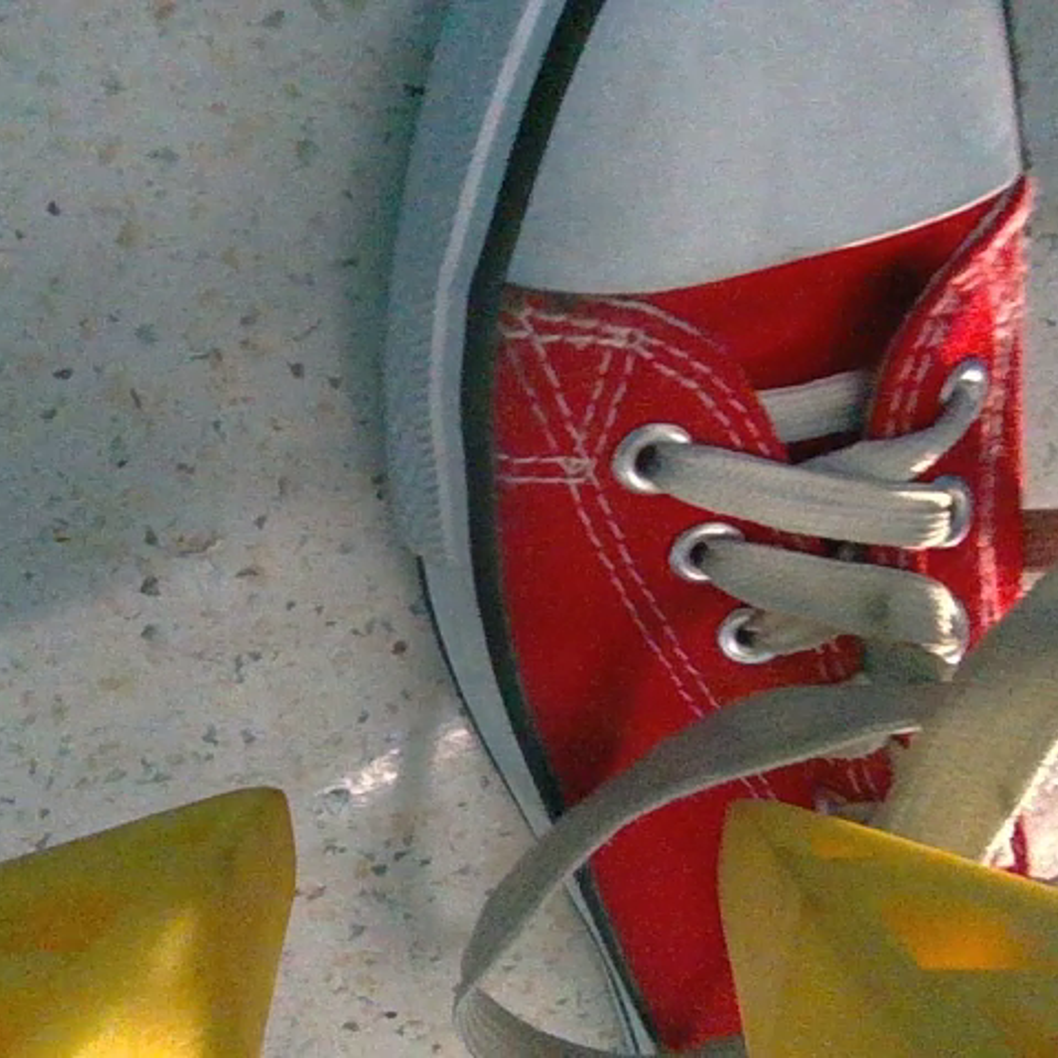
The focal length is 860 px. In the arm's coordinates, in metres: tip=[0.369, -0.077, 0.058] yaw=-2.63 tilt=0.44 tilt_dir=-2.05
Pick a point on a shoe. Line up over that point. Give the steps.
Shoe: pixel (706, 340)
Spot straight below the gripper: (396, 677)
Error right in the picture ≈ 0.026 m
Error up in the picture ≈ 0.053 m
Picture right, in the arm's axes = (cos(yaw), sin(yaw)) = (cos(-2.63), sin(-2.63)) = (-0.872, -0.490)
Picture up, in the arm's axes = (-sin(yaw), cos(yaw)) = (0.490, -0.872)
Move = error right × picture right + error up × picture up = 0.026 × (-0.872, -0.490) + 0.053 × (0.490, -0.872) = (0.003, -0.059) m
Goal = tip + move = (0.369, -0.077) + (0.003, -0.059) = (0.372, -0.136) m
Distance to move = √(0.003² + (-0.059)²) = 0.059 m
Lined up before moving (within 0.02 m)? 0.059 ≥ 0.02, so no
